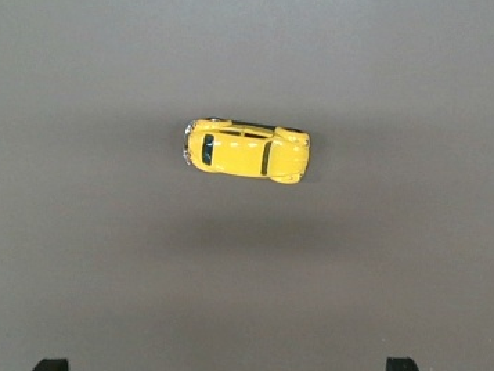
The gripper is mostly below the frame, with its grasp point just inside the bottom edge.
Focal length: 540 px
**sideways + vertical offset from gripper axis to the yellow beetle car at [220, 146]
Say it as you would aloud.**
Left: three centimetres, then up: five centimetres.

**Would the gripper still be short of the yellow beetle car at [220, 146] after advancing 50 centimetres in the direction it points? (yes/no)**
No.

